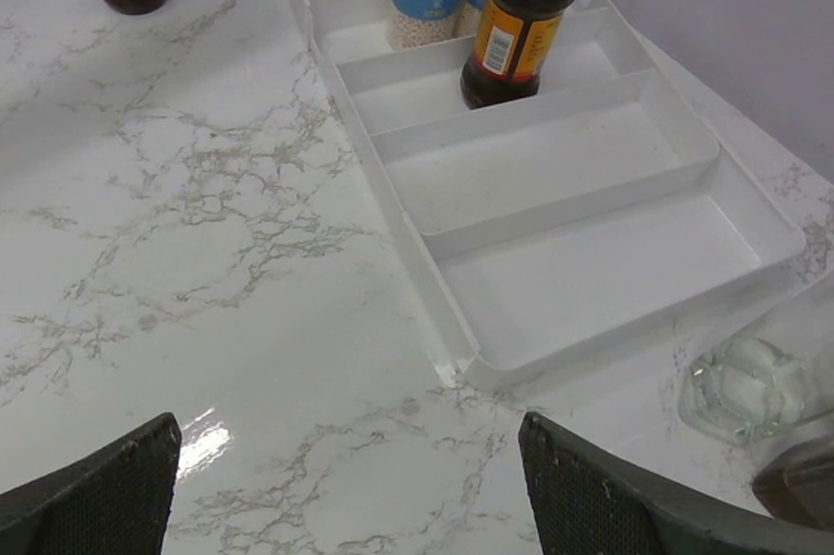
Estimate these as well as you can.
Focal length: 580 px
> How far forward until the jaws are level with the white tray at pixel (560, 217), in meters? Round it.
0.29 m
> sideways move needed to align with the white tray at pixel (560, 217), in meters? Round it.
right: 0.16 m
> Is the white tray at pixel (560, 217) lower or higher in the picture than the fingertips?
higher
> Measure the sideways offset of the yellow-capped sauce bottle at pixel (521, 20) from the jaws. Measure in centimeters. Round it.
right: 12 cm
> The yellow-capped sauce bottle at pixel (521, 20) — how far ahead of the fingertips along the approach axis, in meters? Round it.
0.36 m
